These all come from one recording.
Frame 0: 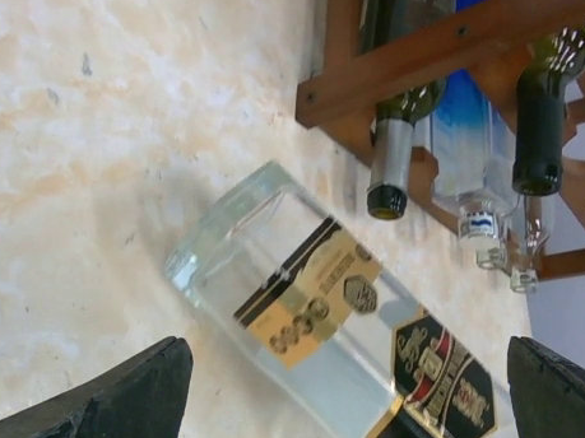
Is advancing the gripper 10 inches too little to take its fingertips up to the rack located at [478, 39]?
nope
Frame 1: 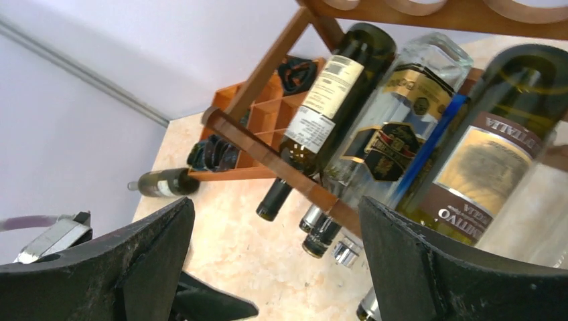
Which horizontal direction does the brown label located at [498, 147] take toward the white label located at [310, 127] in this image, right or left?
left
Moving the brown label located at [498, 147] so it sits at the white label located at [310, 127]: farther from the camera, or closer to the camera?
farther
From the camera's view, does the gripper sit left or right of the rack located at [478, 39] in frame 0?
left
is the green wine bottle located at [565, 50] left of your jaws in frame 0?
nope
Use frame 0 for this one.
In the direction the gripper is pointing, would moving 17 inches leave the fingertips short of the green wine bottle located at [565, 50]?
nope
